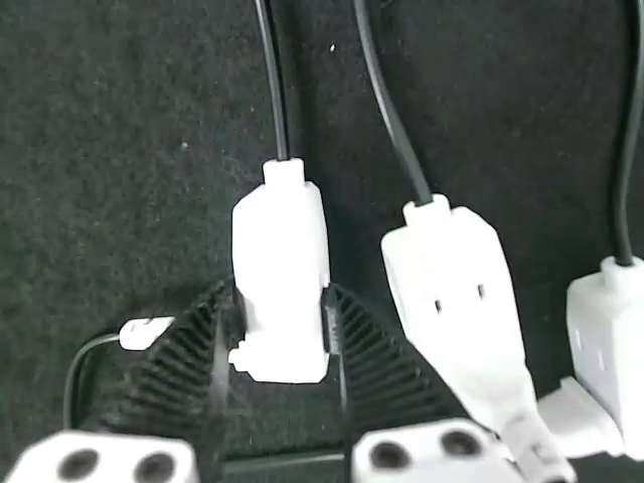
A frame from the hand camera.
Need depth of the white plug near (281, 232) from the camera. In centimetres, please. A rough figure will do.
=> 12 cm
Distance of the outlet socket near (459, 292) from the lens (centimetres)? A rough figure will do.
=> 12 cm
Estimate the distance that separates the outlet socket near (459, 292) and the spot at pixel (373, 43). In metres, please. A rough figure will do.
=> 0.07 m
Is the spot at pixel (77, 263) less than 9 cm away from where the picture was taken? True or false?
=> false
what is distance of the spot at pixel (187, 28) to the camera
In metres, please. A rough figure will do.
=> 0.12 m
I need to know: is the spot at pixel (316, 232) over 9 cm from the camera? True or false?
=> true
